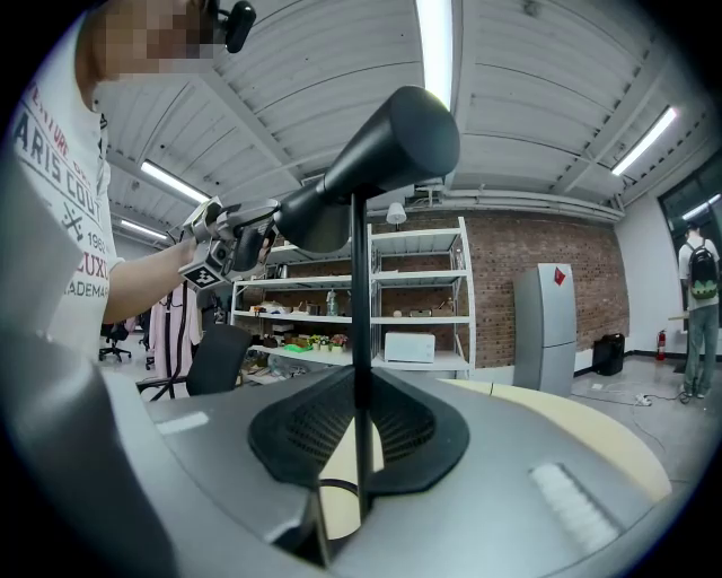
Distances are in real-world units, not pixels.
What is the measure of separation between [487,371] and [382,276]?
1.78 metres

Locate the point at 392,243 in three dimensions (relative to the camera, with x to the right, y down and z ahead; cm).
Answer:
(30.6, -48.5, 184.0)

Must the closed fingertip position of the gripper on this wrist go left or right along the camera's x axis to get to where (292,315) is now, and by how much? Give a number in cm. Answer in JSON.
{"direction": "left", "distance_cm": 82.6}

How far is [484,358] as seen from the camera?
1.75 meters

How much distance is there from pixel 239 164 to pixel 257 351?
248.7 centimetres

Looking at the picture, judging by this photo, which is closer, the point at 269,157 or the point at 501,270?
the point at 269,157

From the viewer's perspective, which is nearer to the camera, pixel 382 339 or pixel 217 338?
pixel 217 338

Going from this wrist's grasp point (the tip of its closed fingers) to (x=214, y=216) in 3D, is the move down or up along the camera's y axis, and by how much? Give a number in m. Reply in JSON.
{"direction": "up", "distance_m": 0.169}

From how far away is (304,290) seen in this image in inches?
96.80

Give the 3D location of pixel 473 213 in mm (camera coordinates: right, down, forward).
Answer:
(1545, -1040, 2075)

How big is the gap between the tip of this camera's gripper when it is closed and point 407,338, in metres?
1.44

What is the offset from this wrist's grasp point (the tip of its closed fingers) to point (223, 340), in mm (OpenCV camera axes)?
(-647, 195, 536)

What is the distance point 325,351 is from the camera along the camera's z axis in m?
1.90

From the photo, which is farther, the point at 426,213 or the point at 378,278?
the point at 426,213

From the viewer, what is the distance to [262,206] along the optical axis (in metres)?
0.22

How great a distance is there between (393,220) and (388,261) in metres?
0.62

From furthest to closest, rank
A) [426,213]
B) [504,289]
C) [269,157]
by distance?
1. [426,213]
2. [504,289]
3. [269,157]

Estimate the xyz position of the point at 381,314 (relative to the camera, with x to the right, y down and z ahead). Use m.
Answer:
(0.225, 0.353, 2.168)

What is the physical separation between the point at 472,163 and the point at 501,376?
2.68 metres

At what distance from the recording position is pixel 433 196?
6.643ft

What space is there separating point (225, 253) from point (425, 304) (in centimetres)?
208.1

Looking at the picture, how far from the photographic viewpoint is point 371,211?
2278 millimetres

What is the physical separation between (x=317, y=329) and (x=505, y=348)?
2.49 meters

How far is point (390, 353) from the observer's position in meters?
1.45

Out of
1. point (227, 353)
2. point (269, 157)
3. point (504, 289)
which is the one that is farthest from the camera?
point (504, 289)

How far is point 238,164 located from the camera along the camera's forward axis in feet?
5.26

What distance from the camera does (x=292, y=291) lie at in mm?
2509
